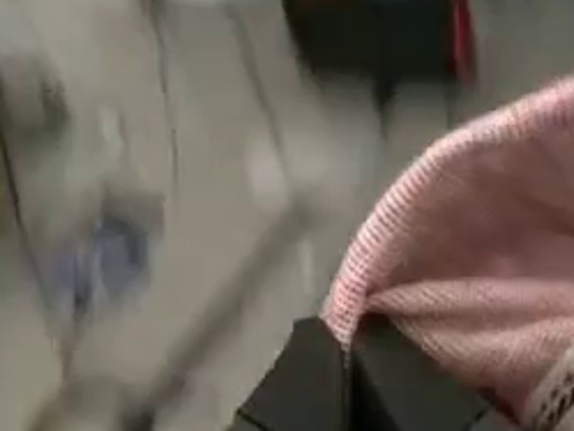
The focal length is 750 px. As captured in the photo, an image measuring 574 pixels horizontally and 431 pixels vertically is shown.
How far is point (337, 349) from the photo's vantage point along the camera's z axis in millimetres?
92

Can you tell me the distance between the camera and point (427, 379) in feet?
0.269

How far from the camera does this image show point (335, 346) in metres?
0.092

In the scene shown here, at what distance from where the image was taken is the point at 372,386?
0.270ft
